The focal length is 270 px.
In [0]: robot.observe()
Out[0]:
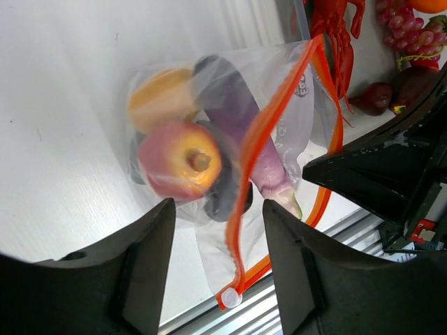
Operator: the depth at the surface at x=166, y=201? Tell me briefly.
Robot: Roughly 14.0 centimeters.
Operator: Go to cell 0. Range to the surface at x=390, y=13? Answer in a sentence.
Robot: It's 41.9 centimeters away.
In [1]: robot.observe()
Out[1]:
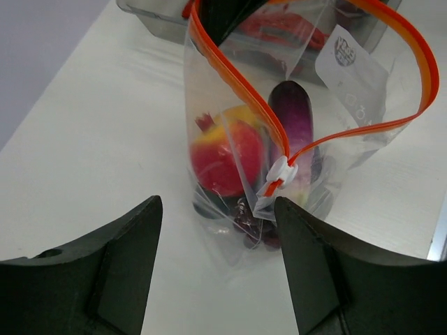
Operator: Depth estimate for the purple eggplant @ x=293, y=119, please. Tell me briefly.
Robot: About 26.7 centimeters from the camera.
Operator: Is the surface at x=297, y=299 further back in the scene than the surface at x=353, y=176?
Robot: No.
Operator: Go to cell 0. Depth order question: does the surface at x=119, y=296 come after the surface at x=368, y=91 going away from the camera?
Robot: No.
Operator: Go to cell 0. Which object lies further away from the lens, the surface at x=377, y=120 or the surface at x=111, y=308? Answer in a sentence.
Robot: The farther one is the surface at x=377, y=120.
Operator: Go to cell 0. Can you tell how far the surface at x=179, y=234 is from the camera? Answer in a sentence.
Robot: The surface at x=179, y=234 sits about 39.8 centimeters away.
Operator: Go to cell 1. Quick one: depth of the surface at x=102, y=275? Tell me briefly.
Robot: Close to 7.6 centimeters.
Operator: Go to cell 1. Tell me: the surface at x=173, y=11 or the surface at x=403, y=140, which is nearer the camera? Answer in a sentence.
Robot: Pretty sure it's the surface at x=403, y=140.
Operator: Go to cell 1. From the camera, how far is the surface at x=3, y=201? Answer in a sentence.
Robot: Its depth is about 47.0 centimeters.
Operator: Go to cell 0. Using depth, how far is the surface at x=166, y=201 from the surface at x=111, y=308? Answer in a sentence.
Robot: It comes to 7.5 centimeters.
